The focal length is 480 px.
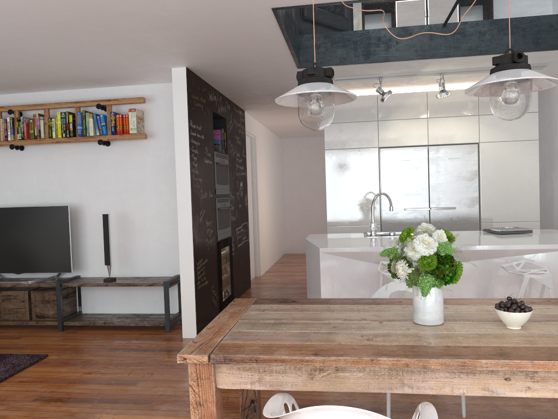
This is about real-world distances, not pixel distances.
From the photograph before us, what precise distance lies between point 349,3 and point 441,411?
100 inches

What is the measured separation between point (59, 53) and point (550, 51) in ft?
13.8

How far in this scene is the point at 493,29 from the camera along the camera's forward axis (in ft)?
14.1

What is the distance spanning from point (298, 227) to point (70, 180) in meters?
5.95

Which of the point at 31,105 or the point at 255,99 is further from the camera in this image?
the point at 255,99

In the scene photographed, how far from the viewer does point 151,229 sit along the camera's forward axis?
16.8ft

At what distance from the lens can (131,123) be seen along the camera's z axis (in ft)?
16.0

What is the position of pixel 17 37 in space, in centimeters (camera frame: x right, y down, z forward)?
(-189, -123, 348)

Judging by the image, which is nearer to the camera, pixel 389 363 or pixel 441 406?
pixel 389 363

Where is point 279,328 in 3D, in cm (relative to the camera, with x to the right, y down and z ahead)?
(0, 52, 213)

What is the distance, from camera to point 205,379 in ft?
6.05

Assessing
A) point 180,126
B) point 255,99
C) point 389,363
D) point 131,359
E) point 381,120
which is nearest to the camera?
point 389,363

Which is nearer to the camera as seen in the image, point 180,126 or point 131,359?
point 131,359

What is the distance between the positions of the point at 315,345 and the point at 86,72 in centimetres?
373

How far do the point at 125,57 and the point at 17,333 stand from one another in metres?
2.99

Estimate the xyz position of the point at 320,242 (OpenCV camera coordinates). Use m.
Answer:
(0.36, 0.29, 4.18)

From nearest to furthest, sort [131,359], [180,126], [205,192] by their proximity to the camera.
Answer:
1. [131,359]
2. [180,126]
3. [205,192]

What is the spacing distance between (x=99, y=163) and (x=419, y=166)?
358cm

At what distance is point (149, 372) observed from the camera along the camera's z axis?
12.1 ft

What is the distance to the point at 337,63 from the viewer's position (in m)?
4.51

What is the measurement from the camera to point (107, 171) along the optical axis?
5.15m

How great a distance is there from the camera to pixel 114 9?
3.01 meters

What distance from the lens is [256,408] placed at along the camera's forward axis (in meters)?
2.64
